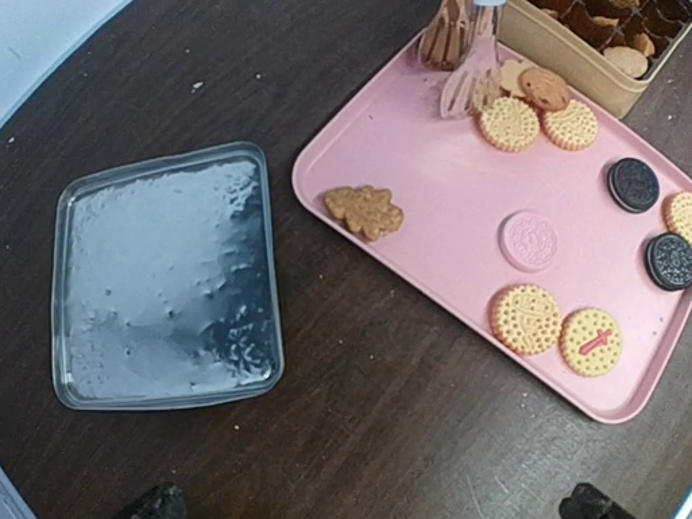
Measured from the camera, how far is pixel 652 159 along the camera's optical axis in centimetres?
31.6

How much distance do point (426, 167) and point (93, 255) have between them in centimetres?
26.6

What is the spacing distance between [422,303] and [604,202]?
16.7 cm

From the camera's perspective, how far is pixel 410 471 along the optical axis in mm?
270

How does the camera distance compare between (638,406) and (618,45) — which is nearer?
(638,406)

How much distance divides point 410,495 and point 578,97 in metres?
0.33

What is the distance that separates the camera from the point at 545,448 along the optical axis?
0.27 meters

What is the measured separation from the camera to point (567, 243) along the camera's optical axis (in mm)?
304

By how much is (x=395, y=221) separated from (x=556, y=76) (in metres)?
0.19

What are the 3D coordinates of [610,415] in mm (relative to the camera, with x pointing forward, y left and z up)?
(267, -185, -108)

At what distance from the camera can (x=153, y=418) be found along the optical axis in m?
0.29

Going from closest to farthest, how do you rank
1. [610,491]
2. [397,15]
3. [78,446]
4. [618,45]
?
[610,491], [78,446], [618,45], [397,15]

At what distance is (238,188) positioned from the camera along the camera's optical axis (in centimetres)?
33.1

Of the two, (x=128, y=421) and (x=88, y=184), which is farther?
(x=88, y=184)

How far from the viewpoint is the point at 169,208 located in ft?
1.08

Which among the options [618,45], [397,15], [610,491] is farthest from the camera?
[397,15]

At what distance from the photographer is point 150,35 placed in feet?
1.29

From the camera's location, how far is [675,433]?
0.26 meters

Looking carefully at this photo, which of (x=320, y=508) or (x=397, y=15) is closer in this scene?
(x=320, y=508)

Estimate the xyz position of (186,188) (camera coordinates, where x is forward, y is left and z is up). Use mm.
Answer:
(334, 123, 56)

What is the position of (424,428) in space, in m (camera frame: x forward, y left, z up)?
(0.278, -0.050, -0.109)

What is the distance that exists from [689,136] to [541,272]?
22.4cm

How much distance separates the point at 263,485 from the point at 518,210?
262mm
